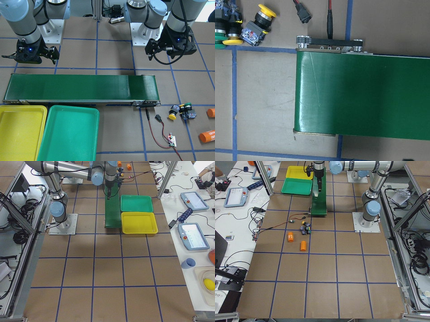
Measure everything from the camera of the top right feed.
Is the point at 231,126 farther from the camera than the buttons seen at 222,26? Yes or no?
Yes.
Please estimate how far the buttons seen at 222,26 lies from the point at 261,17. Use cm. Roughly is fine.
Just about 7 centimetres.
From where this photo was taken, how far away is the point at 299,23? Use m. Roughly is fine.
Estimated at 0.44 metres.
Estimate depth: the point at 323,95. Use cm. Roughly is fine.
It's 38 centimetres away.
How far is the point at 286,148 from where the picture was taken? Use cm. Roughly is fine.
It's roughly 47 centimetres from the lens.
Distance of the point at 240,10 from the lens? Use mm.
It's 441 millimetres away.
